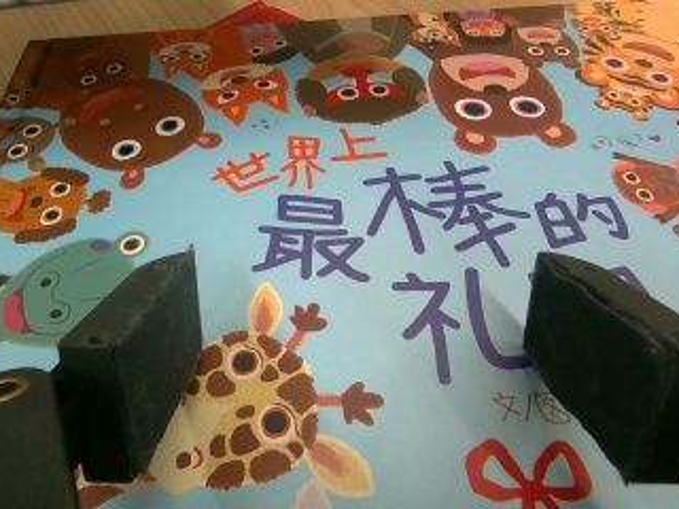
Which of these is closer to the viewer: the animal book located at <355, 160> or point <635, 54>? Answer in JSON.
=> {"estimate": "animal book located at <355, 160>"}
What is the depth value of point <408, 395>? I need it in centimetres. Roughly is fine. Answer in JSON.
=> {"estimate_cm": 10}
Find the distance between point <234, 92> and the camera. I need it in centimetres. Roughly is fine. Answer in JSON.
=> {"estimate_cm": 16}
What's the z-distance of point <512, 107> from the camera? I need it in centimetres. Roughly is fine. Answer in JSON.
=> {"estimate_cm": 15}
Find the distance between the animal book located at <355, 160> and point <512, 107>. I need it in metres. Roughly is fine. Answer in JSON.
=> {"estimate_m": 0.06}
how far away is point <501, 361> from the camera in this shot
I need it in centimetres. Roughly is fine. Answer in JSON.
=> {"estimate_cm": 10}
